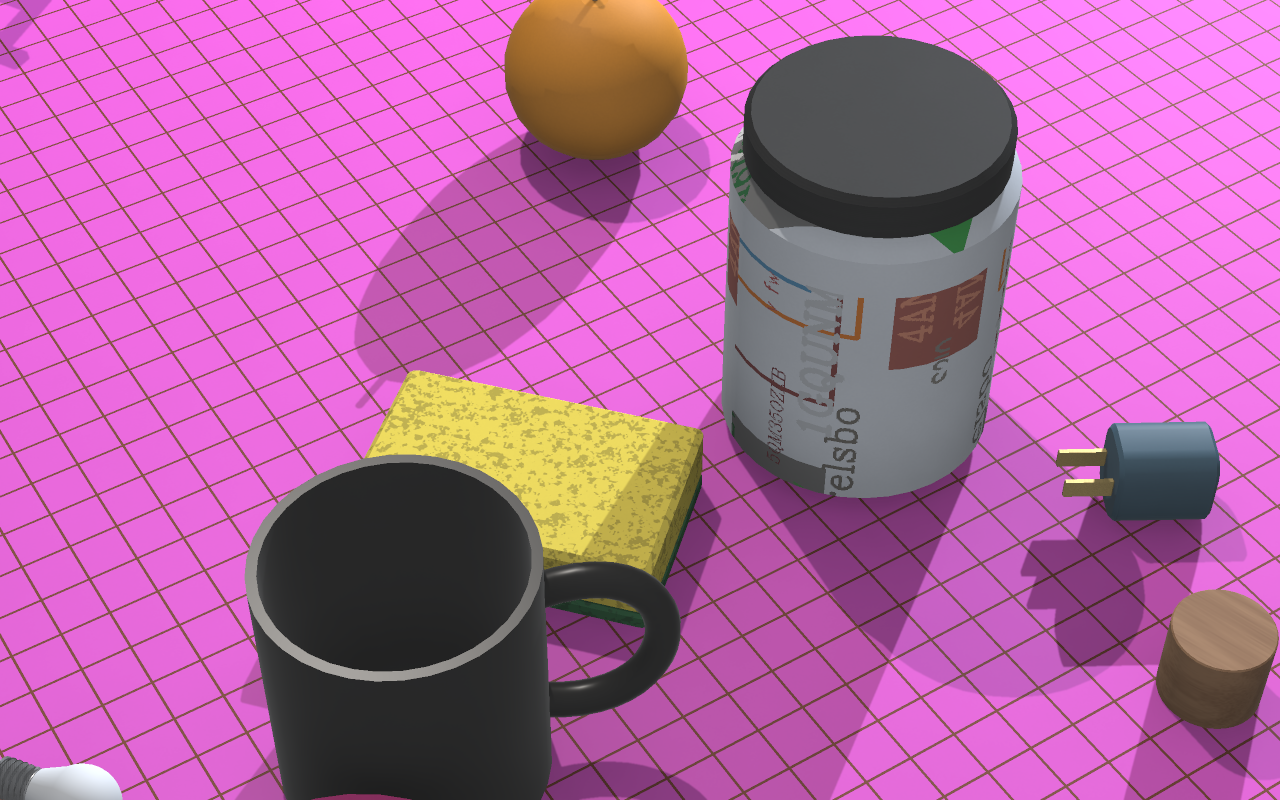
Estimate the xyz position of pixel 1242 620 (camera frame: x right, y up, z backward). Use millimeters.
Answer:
(171, -63, -651)

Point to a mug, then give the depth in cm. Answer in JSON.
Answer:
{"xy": [420, 602], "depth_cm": 65.6}

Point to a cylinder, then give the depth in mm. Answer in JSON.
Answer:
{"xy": [1216, 658], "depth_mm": 642}

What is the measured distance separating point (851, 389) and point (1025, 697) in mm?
103

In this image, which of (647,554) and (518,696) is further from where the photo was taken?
(647,554)

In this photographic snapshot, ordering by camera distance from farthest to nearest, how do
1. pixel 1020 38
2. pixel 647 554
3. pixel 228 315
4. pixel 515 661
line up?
pixel 1020 38 → pixel 228 315 → pixel 647 554 → pixel 515 661

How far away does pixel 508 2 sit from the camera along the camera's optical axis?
90.6cm

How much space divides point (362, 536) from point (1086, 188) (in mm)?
328

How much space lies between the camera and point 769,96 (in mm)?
664

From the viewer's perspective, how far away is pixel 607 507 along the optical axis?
2.241ft

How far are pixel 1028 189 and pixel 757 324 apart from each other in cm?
18.5

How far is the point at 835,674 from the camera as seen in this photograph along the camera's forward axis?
67.2 cm

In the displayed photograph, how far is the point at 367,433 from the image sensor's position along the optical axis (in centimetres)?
74.0

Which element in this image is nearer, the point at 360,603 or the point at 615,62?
the point at 360,603

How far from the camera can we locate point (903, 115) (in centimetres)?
65.8

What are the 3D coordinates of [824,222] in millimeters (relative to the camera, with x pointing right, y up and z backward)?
(52, 50, -642)

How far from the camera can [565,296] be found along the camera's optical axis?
30.95 inches

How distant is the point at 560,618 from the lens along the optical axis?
2.252 ft

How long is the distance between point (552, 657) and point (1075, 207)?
27.3 cm
